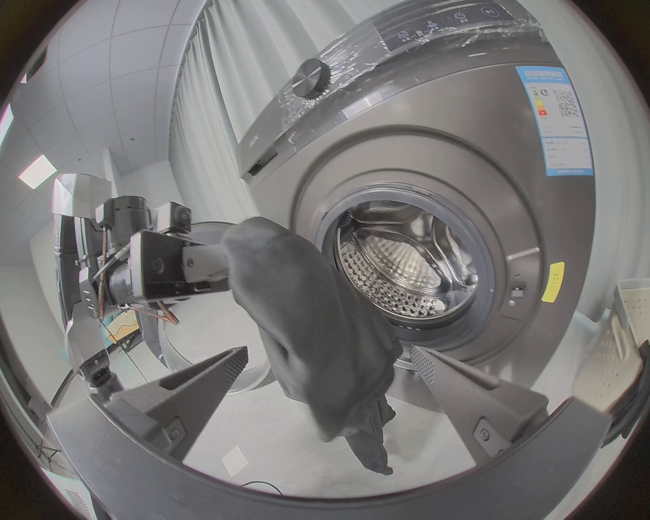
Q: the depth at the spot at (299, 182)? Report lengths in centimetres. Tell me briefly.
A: The distance between the lens and the spot at (299, 182) is 29.7 cm.
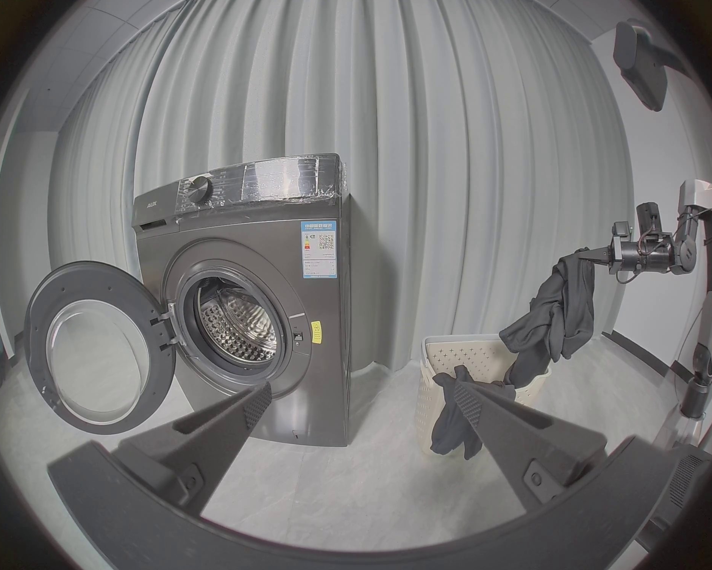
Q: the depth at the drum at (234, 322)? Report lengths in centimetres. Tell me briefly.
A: The distance between the lens and the drum at (234, 322) is 63.5 cm.
